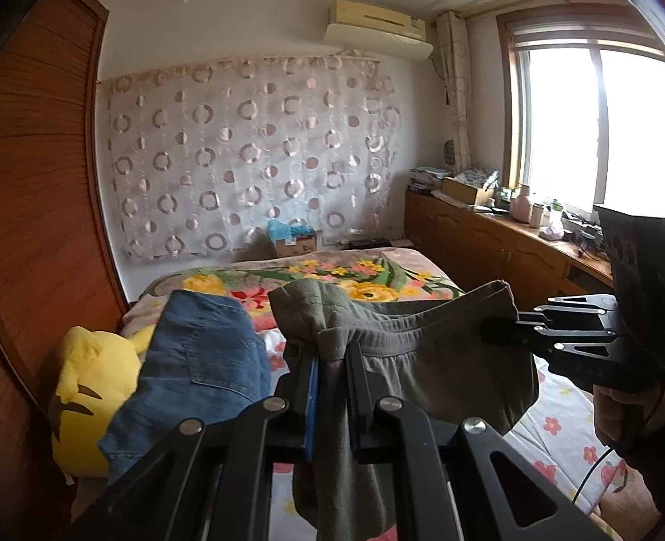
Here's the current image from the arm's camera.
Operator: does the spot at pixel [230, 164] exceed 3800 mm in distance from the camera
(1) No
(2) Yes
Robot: (1) No
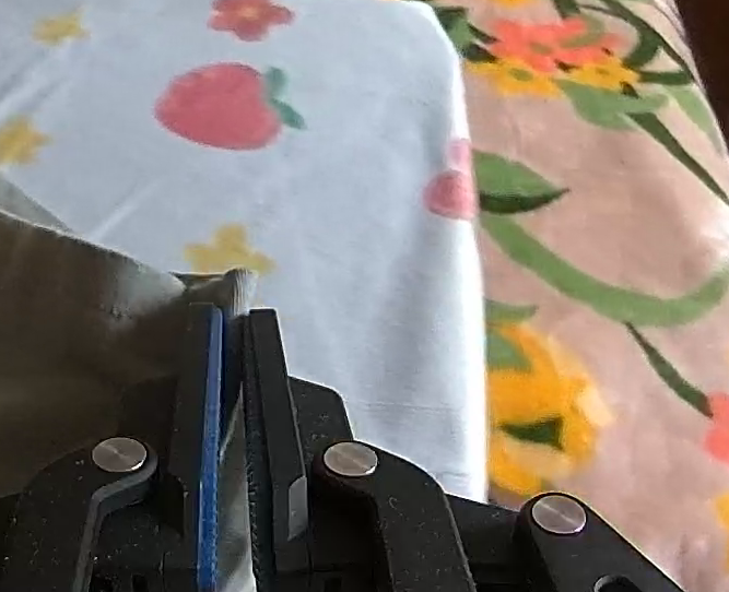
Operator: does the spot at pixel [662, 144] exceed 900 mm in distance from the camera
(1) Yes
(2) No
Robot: (2) No
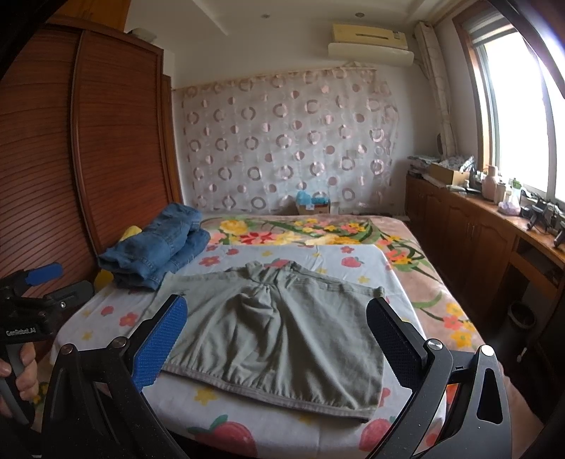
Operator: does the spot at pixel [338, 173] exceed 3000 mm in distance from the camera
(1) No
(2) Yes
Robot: (1) No
